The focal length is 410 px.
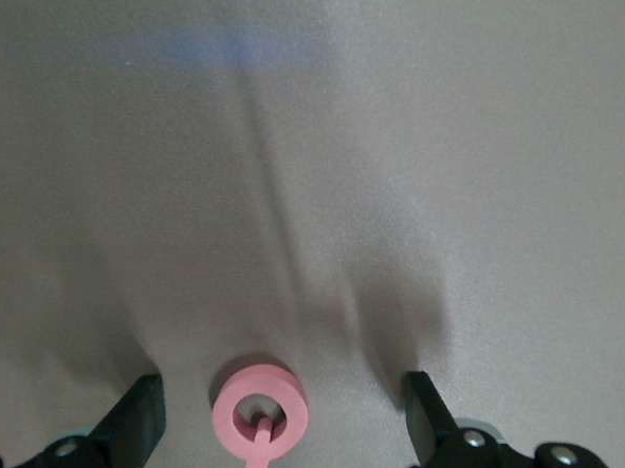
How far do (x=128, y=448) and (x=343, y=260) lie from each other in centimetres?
8.7

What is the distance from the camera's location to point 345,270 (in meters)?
0.143

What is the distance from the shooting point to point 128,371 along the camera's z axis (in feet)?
0.470

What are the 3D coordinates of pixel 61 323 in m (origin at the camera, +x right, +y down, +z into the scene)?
(-0.086, 0.031, 0.140)

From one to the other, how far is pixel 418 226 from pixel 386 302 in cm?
2.9

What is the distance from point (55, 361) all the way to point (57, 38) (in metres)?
0.107

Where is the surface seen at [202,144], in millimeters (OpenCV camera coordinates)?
(-36, -30, 134)

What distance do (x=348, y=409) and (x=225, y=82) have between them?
122 mm

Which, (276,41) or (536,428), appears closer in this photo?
(276,41)

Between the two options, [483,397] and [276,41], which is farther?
[483,397]

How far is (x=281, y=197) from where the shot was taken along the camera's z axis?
13.8 centimetres

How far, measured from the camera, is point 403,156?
138mm

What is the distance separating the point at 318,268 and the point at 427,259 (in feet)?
0.126

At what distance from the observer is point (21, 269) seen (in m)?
0.136

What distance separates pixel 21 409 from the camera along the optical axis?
0.143 metres

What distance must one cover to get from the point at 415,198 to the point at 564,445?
0.263ft

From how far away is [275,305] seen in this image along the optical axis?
143mm

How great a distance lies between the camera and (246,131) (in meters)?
0.134

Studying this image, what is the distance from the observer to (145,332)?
0.142 m

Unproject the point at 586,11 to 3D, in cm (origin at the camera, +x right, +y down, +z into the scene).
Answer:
(9.1, -7.4, 13.4)
